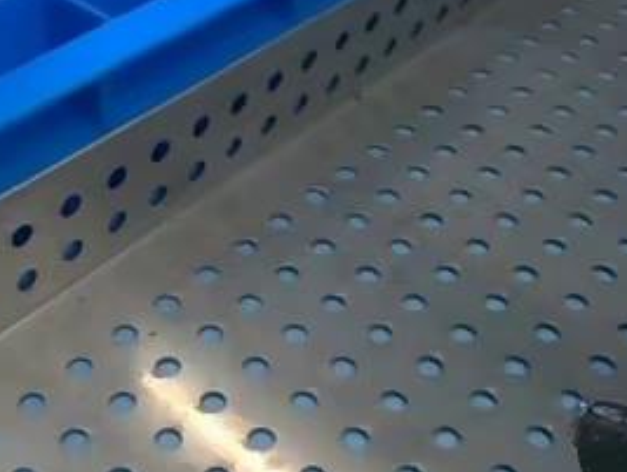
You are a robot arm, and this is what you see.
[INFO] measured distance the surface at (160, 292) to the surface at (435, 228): 8.8 centimetres
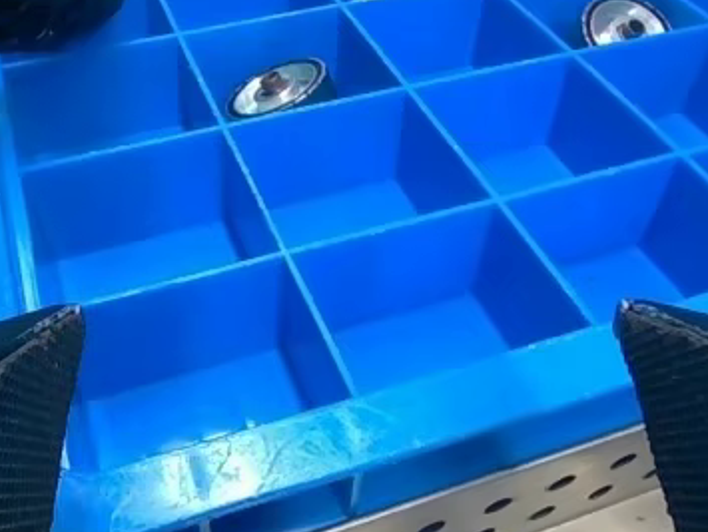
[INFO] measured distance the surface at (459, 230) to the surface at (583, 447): 6.7 centimetres
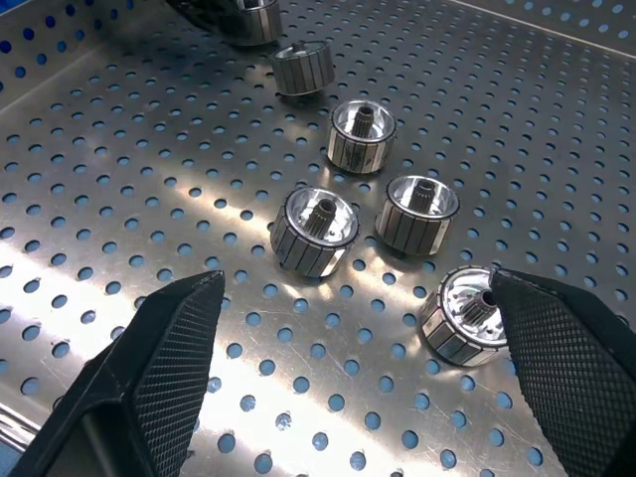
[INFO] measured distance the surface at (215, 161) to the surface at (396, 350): 14.8 centimetres
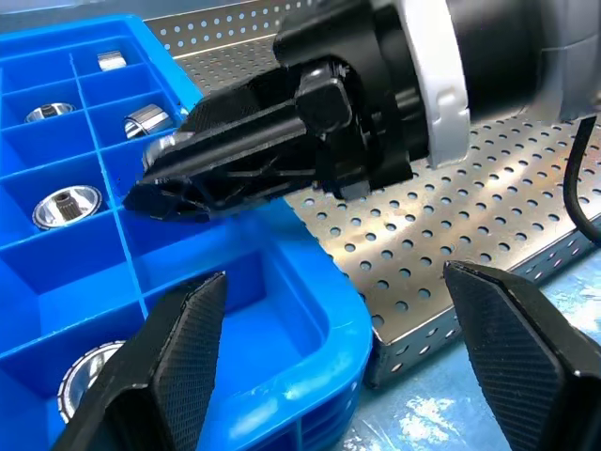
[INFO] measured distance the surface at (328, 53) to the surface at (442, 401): 17.3 centimetres
